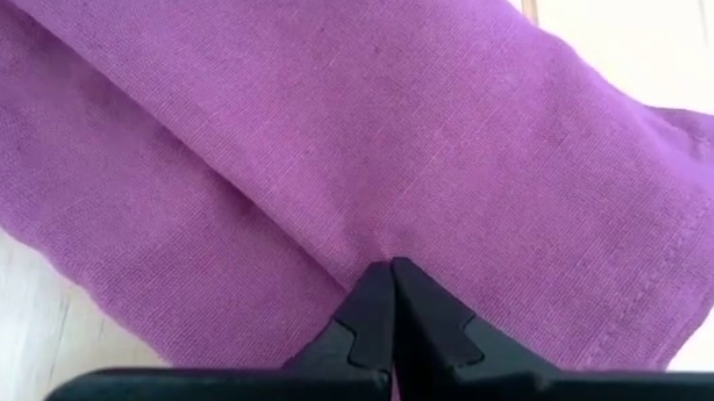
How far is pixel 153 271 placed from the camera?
10.2cm

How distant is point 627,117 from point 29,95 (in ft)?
0.53

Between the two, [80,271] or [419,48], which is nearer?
[80,271]

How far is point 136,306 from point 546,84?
4.81 inches

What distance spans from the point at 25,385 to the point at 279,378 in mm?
99

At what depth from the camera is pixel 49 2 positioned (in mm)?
107

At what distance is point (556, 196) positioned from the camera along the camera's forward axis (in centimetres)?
11.9

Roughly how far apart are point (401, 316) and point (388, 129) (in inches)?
2.09

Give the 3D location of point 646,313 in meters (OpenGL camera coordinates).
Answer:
(0.075, -0.029, -0.114)

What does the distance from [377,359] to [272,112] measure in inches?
2.92

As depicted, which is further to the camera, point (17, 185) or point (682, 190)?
point (682, 190)

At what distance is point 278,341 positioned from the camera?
4.12 inches

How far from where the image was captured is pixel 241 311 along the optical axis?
0.342 ft

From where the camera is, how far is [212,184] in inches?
4.34

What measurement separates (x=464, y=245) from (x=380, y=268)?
29mm

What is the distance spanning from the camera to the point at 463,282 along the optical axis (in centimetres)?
11.1

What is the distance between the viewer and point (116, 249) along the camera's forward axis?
0.10m

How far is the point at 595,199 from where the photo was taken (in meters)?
0.12

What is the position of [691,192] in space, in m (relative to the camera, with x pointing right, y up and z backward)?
(0.093, 0.002, -0.123)

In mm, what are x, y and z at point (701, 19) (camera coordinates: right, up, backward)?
(130, 68, -166)

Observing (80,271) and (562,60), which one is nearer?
(80,271)
